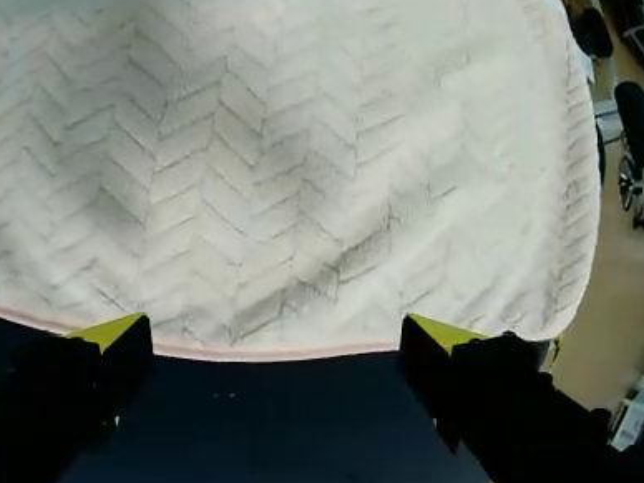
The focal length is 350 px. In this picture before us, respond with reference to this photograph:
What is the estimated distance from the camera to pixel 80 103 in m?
0.14

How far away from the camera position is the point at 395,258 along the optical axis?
0.638 ft

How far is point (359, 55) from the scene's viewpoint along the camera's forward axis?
0.18 m

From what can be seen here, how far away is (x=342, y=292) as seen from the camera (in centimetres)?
18.5

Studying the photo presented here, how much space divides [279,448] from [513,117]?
0.28 m

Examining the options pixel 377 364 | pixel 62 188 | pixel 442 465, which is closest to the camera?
pixel 62 188

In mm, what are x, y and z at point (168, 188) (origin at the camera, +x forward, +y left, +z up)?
(154, 73, 25)

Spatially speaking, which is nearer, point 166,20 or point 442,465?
point 166,20

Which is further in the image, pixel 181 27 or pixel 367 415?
pixel 367 415

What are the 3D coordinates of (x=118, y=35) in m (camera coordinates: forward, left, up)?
(0.137, 0.105, 0.107)

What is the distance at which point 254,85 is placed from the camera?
16.2 centimetres

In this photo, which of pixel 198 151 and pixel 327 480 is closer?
pixel 198 151

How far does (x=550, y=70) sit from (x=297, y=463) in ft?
1.20

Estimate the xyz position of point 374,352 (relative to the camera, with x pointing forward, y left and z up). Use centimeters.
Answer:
(20.7, -3.3, -6.9)

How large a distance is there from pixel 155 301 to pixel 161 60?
0.12 m

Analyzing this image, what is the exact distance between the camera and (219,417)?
183mm

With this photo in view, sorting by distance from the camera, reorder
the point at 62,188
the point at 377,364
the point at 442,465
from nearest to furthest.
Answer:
the point at 62,188
the point at 377,364
the point at 442,465

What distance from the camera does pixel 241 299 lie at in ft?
0.56

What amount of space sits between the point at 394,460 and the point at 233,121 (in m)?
0.26

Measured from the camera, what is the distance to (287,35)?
16.4 cm

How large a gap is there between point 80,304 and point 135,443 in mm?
99

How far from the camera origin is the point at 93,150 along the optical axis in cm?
14.1

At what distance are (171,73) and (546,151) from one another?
273 mm
